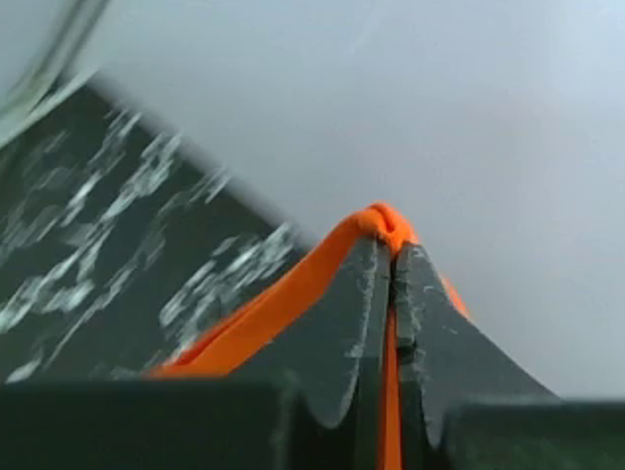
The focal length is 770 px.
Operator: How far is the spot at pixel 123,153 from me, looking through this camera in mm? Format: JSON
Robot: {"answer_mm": 817}
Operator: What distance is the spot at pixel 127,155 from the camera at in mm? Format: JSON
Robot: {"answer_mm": 819}
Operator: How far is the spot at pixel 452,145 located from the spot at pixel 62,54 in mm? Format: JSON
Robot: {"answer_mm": 419}
